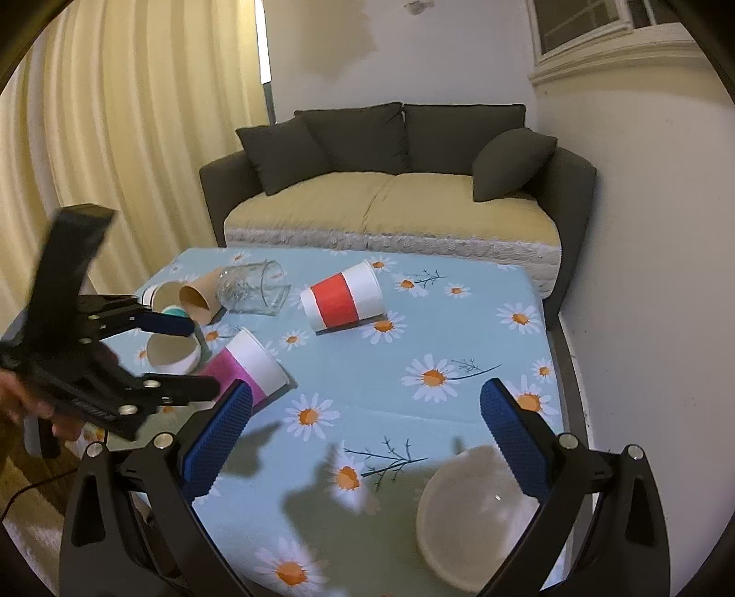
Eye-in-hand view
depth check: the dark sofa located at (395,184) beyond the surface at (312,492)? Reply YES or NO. YES.
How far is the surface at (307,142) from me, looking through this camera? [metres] I'd say 1.078 metres.
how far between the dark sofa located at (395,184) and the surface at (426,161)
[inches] Close to 10.2 inches.
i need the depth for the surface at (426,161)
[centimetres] I'd estimate 110.4 centimetres.
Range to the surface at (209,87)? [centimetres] It's 90.9 centimetres away.
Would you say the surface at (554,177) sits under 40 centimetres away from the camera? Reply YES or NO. NO.
